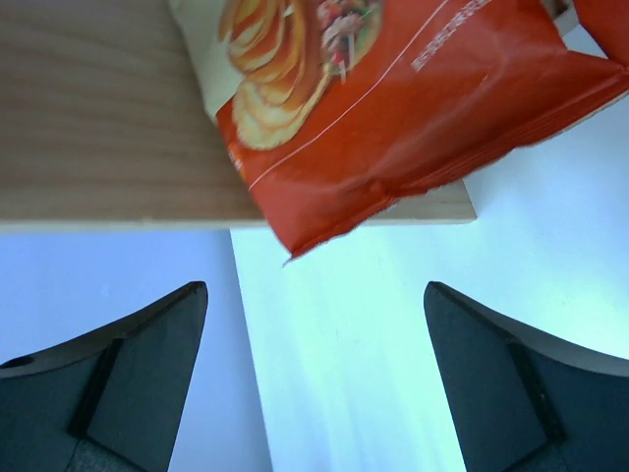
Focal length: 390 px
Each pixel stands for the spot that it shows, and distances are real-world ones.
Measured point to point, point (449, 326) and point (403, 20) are 0.103 m apart.
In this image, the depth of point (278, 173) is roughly 0.195 m.
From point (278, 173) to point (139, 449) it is 0.135 m.
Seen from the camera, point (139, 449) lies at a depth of 0.095 m.
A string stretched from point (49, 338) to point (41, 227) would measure 0.663 m.
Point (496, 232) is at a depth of 0.380 m.
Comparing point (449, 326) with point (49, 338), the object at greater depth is point (49, 338).
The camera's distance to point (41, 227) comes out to 0.188 m.
